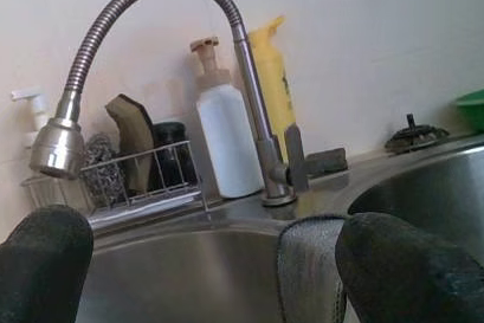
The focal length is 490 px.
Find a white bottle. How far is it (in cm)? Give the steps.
Location: (223, 114)
Edges: (204, 39), (243, 195)
Size in pixels = √((243 - 204)² + (195 - 39)²) = 161 px
Physical size ≈ 19.1 cm
Depth = focal length × physical size / size in pixels = 490 × 19.1 / 161 = 58.1 cm
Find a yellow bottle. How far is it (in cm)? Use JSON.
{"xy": [270, 63], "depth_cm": 57.8}
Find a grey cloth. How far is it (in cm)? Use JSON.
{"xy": [313, 297], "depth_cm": 36.4}
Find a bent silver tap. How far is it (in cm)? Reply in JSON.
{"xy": [57, 155], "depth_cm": 36.2}
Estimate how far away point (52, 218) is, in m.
0.090
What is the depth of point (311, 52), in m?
0.621
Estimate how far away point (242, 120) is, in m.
0.566
